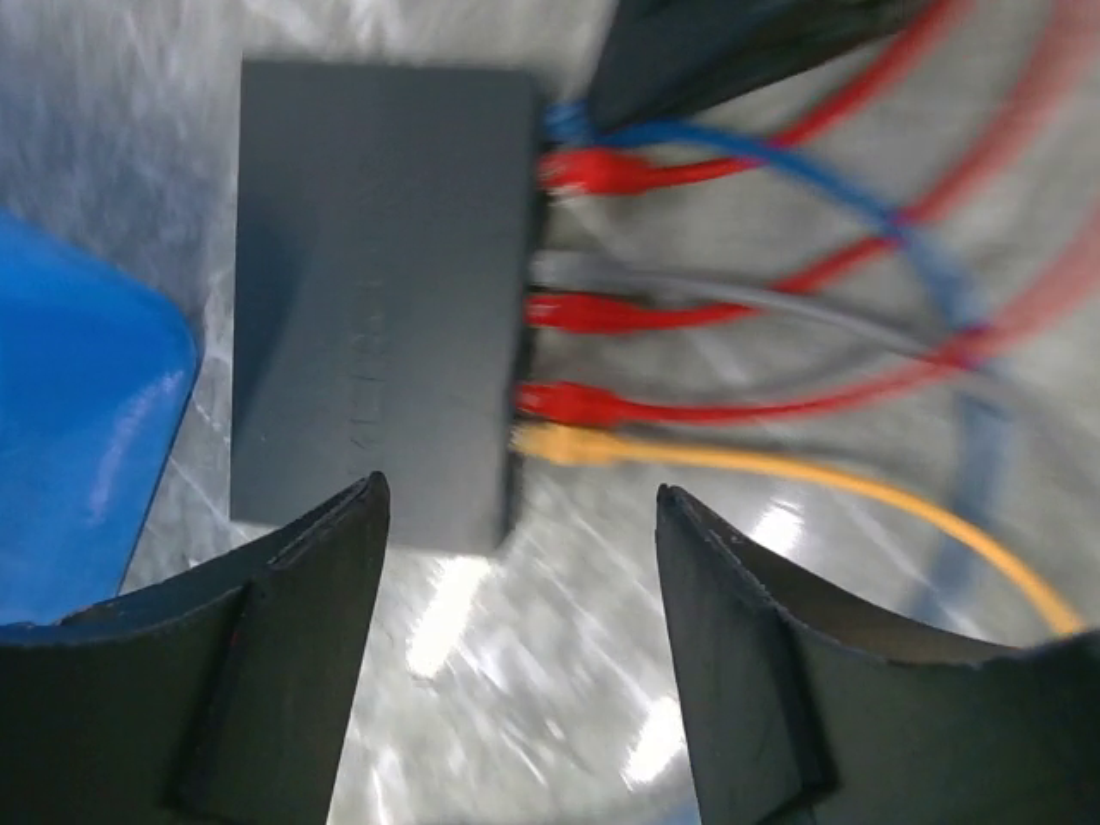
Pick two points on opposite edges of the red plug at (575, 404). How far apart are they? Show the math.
Real span ≈ 3.7 cm
Edges: (519, 394), (627, 414)
Apparent span = sqrt((627 - 519)^2 + (414 - 394)^2) = 110 px
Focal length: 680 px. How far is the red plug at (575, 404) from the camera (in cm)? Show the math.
Depth = focal length * real span / apparent span = 680 * 3.7 / 110 = 22.9 cm
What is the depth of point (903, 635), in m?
0.07
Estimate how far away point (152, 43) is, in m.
0.25
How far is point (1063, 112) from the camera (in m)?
0.21
